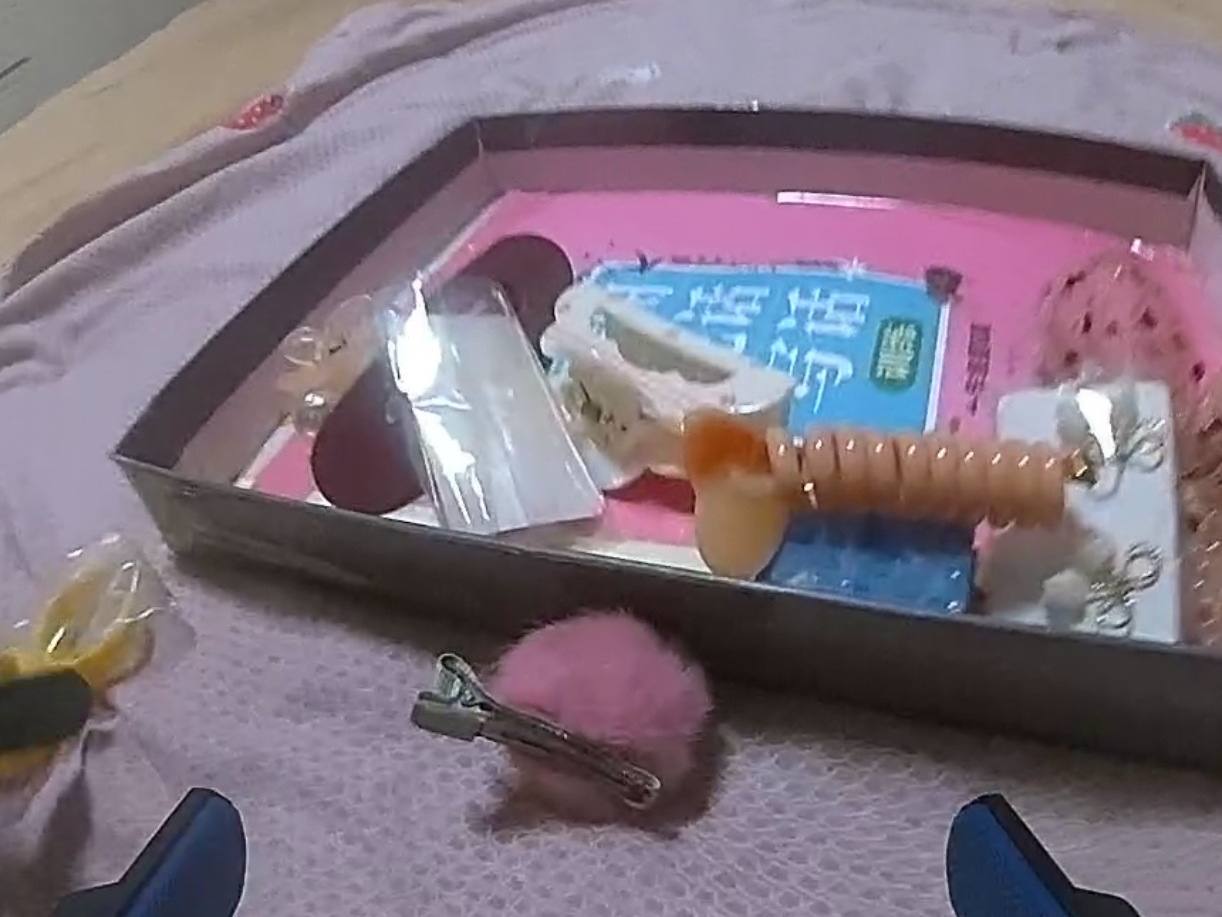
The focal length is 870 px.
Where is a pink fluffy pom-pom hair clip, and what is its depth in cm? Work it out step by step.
Pixel: (598, 715)
Edge pixels: (502, 657), (692, 779)
Size in pixels = √((692 - 502)² + (779 - 657)²) = 226 px
Actual size ≈ 4.1 cm
Depth = focal length · actual size / size in pixels = 870 · 4.1 / 226 = 15.8 cm
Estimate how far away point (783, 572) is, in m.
0.164
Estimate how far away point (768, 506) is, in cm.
16.1
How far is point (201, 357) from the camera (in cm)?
24.3
